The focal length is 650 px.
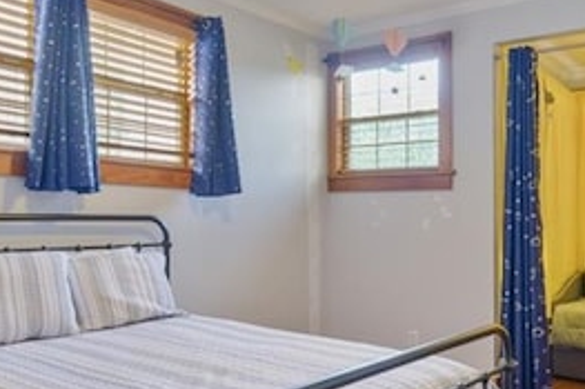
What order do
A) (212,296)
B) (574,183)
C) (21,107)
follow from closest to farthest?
(21,107) → (212,296) → (574,183)

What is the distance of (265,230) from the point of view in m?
4.47

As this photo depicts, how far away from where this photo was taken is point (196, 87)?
4.00 m

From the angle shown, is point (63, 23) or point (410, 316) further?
point (410, 316)

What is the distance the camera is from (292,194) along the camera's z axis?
4697 mm

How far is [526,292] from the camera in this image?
13.4 feet

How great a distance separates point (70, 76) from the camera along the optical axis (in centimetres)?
318

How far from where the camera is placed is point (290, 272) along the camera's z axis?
4663 millimetres

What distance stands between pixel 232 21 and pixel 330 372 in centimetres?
285

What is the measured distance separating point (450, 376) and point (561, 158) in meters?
3.79

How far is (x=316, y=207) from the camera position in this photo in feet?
16.2

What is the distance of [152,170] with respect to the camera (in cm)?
374

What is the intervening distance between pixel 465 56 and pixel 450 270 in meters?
1.44

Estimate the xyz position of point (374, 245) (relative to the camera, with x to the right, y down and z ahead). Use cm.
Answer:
(60, 38, 467)

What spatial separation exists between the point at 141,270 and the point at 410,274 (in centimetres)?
205

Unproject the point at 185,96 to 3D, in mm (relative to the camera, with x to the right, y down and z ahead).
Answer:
(-649, -591, 4040)

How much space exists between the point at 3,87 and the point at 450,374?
241 centimetres

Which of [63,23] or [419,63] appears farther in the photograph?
[419,63]

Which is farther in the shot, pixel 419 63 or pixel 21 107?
pixel 419 63

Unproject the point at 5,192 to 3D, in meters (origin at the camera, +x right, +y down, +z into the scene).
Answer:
(-1.34, 0.00, 3.07)

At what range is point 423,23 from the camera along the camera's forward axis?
4.57 metres

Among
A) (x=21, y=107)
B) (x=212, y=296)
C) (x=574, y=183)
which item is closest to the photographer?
(x=21, y=107)

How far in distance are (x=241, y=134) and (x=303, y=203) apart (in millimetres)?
793
